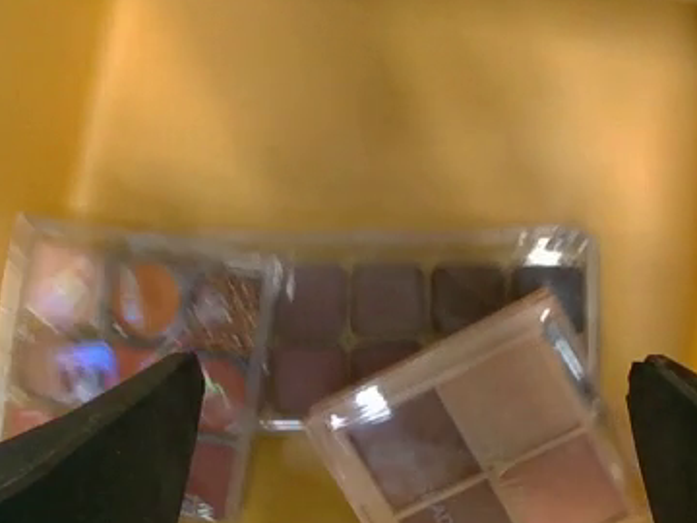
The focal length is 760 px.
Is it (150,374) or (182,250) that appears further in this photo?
(182,250)

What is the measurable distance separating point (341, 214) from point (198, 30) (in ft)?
0.220

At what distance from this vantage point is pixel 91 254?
0.207 metres

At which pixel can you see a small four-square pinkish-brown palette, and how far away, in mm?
[483, 458], 190 mm

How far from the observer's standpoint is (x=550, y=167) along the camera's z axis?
0.205 meters

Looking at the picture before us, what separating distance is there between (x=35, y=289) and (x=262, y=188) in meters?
0.064

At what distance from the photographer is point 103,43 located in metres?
0.222

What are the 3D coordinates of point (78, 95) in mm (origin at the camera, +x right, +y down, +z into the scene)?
(-72, -45, 214)

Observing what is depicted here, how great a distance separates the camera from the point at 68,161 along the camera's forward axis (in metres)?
0.216

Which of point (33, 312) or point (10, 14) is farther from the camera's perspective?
point (33, 312)

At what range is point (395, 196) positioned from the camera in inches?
8.30

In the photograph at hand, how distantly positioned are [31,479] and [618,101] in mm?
172

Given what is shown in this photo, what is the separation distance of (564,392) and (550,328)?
16mm

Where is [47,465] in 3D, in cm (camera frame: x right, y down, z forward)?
(-3.6, 2.5, 9.5)

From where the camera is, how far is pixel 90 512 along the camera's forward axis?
0.104 m

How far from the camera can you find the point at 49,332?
203 mm

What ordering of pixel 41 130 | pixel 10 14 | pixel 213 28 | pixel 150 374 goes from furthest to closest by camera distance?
pixel 213 28
pixel 41 130
pixel 10 14
pixel 150 374

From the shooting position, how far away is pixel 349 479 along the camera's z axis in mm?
196
